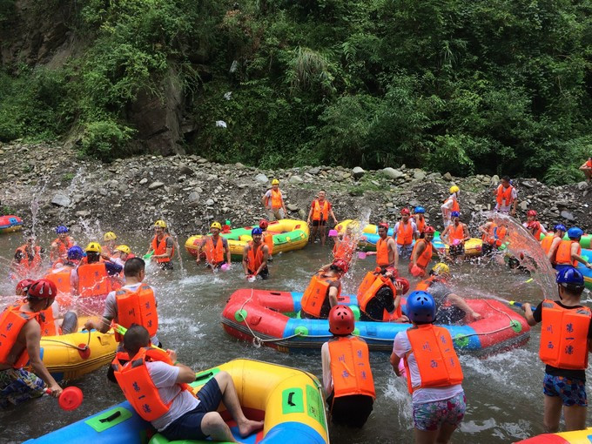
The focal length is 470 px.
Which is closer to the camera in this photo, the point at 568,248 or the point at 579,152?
the point at 568,248

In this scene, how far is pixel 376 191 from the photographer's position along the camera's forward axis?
551 inches

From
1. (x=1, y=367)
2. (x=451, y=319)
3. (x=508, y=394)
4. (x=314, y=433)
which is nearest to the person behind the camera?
(x=314, y=433)

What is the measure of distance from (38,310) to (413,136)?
14.1 meters

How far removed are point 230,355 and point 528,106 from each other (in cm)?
1621

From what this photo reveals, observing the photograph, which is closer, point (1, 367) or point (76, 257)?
point (1, 367)

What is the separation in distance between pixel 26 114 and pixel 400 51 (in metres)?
15.5

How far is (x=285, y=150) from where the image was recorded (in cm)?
1916

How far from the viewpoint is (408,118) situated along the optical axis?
16.1 m

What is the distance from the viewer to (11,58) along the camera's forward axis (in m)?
23.0

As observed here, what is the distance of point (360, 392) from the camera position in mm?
4051

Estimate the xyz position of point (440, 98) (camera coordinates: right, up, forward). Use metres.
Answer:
(5.52, 4.69, 17.78)

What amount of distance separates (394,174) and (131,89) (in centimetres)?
1024

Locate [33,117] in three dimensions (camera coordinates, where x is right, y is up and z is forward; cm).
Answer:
(-1088, 431, 1936)

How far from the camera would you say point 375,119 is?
16.3 m

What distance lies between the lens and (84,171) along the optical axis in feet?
52.6

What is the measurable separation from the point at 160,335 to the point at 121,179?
9.45 m

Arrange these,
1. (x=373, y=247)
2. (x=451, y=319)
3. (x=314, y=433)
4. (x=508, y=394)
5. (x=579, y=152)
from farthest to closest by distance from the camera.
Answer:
(x=579, y=152) → (x=373, y=247) → (x=451, y=319) → (x=508, y=394) → (x=314, y=433)

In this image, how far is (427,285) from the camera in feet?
20.6

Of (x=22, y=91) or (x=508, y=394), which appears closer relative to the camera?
(x=508, y=394)

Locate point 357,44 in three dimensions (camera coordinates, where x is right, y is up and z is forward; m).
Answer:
(2.49, 7.20, 18.97)

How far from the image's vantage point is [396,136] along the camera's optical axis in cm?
1652

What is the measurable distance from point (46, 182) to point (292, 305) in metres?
12.1
